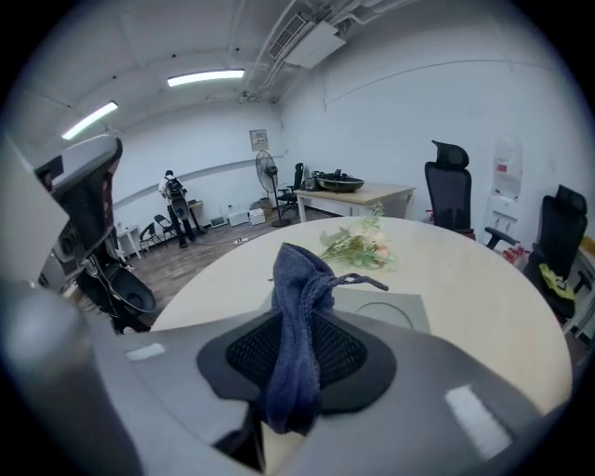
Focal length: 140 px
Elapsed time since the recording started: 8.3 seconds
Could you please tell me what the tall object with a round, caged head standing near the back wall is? It is a standing fan.
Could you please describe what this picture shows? A wide-angle view from a gripper holding a dark blue fabric item over a round, light-colored table, in a white-walled room with office chairs, another table and a person in the background.
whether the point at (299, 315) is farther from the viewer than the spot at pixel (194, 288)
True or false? False
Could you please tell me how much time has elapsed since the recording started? 8.3 seconds have elapsed since the recording started.
